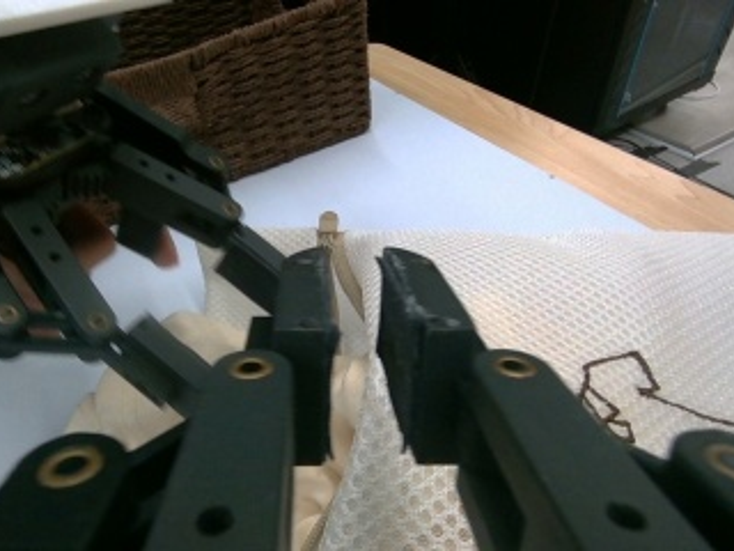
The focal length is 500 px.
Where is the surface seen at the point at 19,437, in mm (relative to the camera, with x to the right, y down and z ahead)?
(-187, 87, 252)

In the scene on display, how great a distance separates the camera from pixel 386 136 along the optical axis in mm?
456

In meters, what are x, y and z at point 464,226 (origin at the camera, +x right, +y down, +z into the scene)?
(0.067, -0.034, 0.353)

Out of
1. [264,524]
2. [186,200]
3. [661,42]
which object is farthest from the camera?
[661,42]

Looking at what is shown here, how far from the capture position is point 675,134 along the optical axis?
65.43 inches

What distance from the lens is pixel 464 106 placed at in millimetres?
523

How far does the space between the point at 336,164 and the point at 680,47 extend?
5.277 feet

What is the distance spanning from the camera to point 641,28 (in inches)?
53.98

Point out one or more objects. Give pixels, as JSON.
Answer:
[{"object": "mesh bag", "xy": [574, 311]}]

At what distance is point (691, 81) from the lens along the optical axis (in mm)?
1713

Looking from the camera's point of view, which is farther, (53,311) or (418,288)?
(53,311)

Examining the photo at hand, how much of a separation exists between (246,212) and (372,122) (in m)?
0.17

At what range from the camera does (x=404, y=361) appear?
0.280ft

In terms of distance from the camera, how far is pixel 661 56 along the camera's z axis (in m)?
1.53

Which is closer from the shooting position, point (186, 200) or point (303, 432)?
point (303, 432)

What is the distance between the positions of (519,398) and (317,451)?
3.3cm

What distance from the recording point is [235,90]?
373 mm

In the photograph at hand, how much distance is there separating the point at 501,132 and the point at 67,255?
1.387ft
